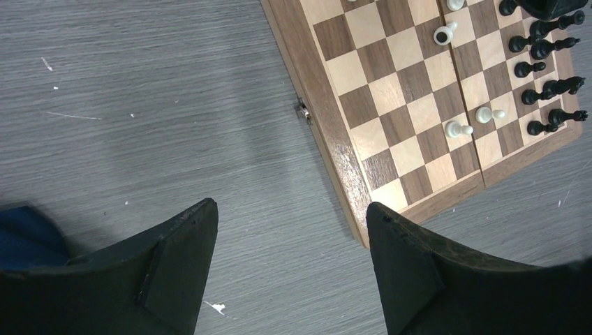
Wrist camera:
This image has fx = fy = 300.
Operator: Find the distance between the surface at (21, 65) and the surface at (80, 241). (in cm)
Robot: ~14 cm
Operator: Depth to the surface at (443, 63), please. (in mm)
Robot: ~278 mm
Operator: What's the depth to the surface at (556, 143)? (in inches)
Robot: ~13 in
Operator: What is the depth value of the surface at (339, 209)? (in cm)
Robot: ~30 cm
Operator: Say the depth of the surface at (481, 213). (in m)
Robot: ~0.35 m
